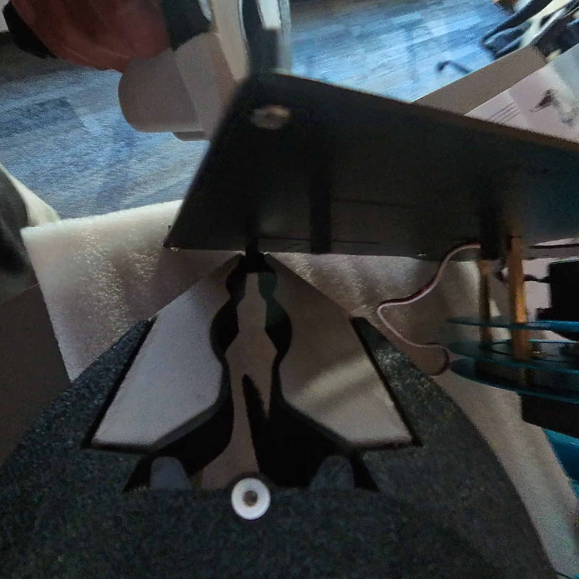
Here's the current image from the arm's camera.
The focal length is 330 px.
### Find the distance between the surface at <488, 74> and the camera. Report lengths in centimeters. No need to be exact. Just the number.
38

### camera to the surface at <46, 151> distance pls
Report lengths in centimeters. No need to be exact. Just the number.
108

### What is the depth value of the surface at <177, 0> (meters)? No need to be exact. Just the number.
0.09

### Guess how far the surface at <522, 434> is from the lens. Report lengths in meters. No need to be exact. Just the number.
0.24

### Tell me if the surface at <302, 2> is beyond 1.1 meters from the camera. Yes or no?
Yes.

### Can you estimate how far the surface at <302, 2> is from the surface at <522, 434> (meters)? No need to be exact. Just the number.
2.66

